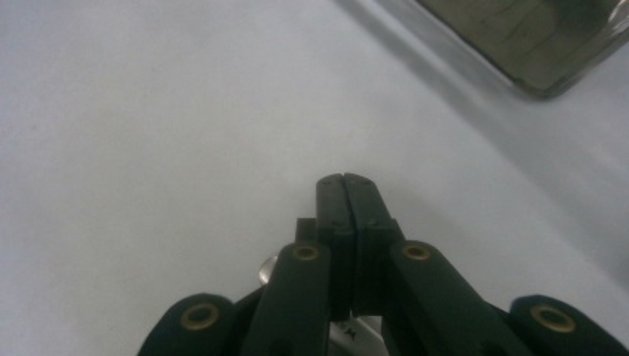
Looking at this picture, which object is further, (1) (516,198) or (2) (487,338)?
(1) (516,198)

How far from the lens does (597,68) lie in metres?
0.12

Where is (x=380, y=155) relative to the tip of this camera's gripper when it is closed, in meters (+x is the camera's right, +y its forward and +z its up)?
(0.016, 0.010, 0.015)

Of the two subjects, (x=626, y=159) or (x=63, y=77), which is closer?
(x=626, y=159)

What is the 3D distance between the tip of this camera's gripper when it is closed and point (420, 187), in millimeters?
30

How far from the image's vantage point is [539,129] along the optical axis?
0.12 meters

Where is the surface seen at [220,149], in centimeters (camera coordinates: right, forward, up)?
(-3.7, 12.9, 1.2)

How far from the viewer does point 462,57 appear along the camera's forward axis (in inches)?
5.08

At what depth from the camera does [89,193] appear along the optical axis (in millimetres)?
129

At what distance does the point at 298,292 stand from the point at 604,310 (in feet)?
0.35

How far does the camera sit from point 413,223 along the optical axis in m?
0.11

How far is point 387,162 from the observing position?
0.12m

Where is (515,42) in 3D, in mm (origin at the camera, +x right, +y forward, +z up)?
(69, 109, 46)

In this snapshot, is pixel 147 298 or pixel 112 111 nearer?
pixel 147 298

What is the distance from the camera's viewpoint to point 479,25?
11.7 centimetres

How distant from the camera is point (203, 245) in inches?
4.70

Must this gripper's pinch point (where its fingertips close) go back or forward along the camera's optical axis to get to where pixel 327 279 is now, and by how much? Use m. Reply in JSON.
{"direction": "back", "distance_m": 0.055}

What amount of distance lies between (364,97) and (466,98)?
3.9 centimetres

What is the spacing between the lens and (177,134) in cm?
13.3

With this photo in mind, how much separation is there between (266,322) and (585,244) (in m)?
0.11

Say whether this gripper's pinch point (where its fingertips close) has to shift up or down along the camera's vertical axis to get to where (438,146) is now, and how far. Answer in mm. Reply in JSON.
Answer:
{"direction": "up", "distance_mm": 19}

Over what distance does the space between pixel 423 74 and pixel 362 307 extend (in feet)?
0.32

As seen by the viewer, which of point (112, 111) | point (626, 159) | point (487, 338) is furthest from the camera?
point (112, 111)

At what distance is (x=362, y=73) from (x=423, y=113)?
0.097 feet

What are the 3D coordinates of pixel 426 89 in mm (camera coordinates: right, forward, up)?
(44, 127, 35)

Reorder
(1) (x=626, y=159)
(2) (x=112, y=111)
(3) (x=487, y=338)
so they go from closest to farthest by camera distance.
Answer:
(3) (x=487, y=338) < (1) (x=626, y=159) < (2) (x=112, y=111)

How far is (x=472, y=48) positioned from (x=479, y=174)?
5.2 cm
